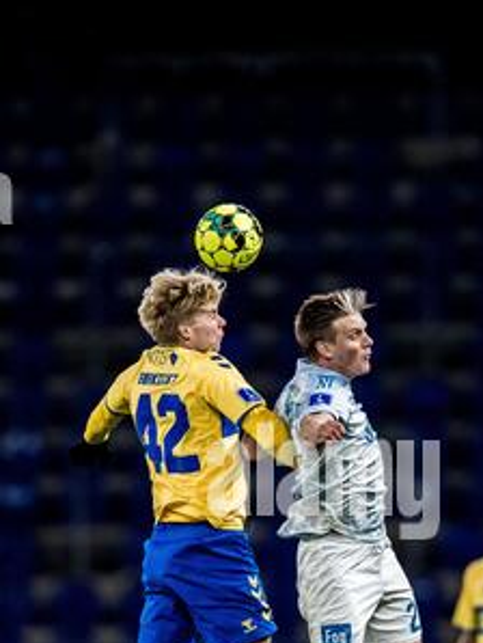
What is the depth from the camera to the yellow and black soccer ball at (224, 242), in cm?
1517.2
